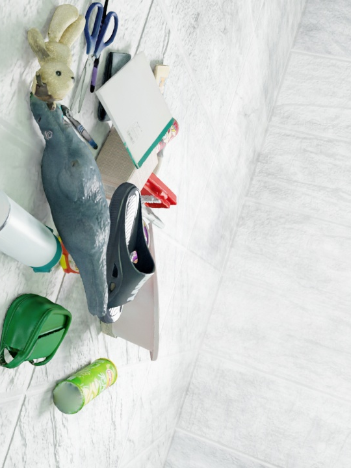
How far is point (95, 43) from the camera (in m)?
0.939
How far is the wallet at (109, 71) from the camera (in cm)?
106.9
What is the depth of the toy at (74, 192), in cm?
90.6
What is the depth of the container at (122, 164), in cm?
111.9
